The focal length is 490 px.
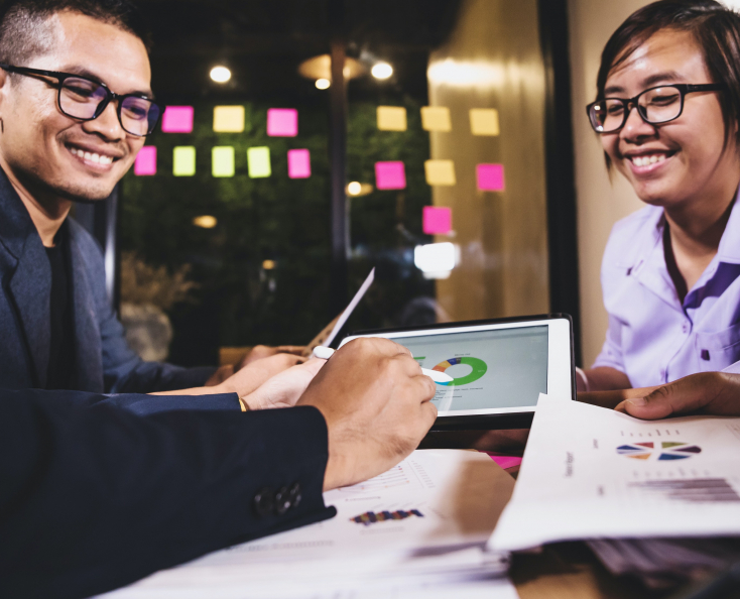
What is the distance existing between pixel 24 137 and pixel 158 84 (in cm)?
132

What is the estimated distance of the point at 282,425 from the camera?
1.46 ft

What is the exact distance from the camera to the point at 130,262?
2695 millimetres

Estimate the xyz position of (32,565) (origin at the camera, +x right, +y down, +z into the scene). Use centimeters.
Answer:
(-23, 18, 33)

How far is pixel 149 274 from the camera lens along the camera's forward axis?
112 inches

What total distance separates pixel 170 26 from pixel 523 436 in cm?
292

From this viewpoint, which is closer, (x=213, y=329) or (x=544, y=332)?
(x=544, y=332)

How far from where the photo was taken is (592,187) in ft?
5.73

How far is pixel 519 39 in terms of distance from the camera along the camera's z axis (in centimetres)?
229

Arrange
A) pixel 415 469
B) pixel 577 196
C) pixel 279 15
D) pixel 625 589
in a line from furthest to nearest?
pixel 279 15 → pixel 577 196 → pixel 415 469 → pixel 625 589

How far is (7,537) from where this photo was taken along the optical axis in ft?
1.10

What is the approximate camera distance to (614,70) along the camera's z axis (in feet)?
3.96

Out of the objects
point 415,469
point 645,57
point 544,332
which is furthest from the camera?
point 645,57

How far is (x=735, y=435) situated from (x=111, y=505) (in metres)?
0.57

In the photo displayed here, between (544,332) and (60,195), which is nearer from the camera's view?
(544,332)

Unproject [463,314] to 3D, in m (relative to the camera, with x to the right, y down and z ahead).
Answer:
(0.46, 0.07, 2.43)

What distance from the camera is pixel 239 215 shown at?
9.68 feet

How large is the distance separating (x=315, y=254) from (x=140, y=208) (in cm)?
103

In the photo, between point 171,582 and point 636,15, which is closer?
point 171,582

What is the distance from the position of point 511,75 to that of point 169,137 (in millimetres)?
1718

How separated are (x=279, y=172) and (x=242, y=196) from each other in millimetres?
381

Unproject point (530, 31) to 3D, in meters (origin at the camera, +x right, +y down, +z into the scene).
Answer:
(0.72, -1.20, 2.20)

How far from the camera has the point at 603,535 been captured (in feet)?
1.00
